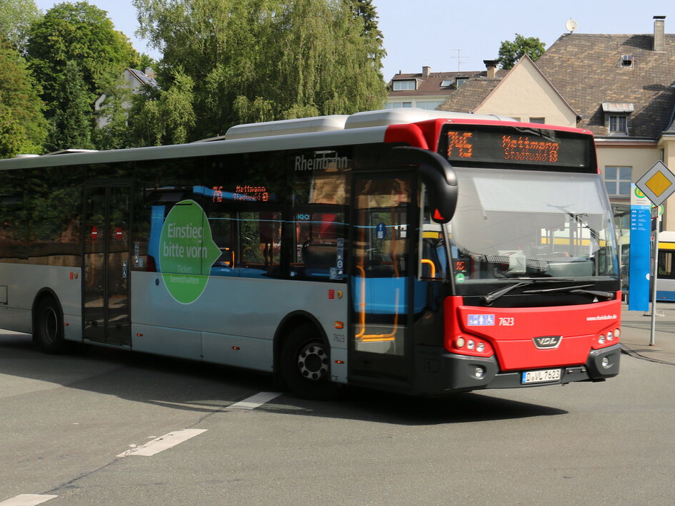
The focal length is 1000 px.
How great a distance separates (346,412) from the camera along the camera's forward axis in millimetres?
10188

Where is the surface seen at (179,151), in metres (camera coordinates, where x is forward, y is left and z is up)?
(12.88, 2.02, 1.30)

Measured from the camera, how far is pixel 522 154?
9.86 meters

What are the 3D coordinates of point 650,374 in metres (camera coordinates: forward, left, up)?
(14.21, -4.43, -1.72)

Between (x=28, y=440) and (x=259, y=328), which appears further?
(x=259, y=328)

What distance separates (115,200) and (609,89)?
55.3 meters

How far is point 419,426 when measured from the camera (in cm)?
942

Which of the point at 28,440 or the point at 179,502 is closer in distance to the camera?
the point at 179,502

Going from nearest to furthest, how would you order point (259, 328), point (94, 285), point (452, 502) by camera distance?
point (452, 502) < point (259, 328) < point (94, 285)

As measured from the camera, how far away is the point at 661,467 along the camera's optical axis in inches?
297

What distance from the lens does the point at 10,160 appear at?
1675cm

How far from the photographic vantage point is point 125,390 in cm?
1199

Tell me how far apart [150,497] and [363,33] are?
44.9m

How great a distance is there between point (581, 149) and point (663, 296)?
116 ft

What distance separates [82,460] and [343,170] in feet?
13.5

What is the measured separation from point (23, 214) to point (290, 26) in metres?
29.9

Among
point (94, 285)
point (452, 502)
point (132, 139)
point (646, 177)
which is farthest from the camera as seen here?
point (132, 139)

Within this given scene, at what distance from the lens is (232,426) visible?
9.38 m

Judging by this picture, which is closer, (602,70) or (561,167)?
(561,167)

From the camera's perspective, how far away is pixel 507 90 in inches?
2456

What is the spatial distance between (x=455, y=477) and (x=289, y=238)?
178 inches

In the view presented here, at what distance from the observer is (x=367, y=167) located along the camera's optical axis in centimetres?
1007

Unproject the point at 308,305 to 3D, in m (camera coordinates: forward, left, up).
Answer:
(10.75, 0.31, -0.56)
